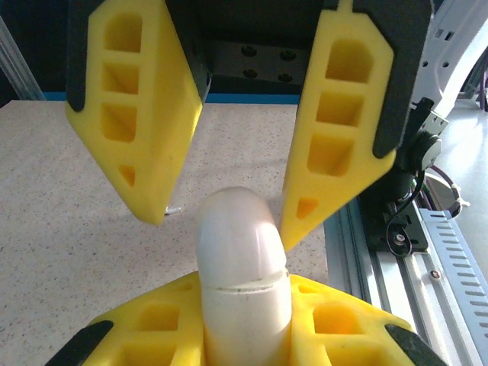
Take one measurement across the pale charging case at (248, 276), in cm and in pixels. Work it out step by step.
Actual span ≈ 1.9 cm
Endpoints: (200, 281), (288, 272)
Span in pixels = sqrt((288 - 200)^2 + (281 - 272)^2) = 88 px
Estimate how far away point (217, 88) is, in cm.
68.5
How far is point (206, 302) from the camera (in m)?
0.06
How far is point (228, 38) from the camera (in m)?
0.12
